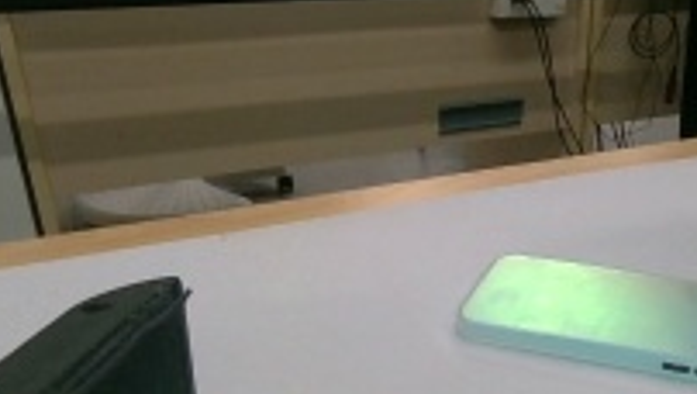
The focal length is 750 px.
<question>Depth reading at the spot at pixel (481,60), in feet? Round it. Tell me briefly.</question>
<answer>Estimated at 5 feet.</answer>
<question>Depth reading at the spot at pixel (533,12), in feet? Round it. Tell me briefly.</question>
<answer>Estimated at 5 feet.</answer>
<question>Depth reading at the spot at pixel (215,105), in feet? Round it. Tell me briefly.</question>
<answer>Estimated at 5 feet.</answer>
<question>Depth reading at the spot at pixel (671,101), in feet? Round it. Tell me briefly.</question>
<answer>Estimated at 6 feet.</answer>
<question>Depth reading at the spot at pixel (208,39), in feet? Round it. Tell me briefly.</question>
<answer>Estimated at 5 feet.</answer>
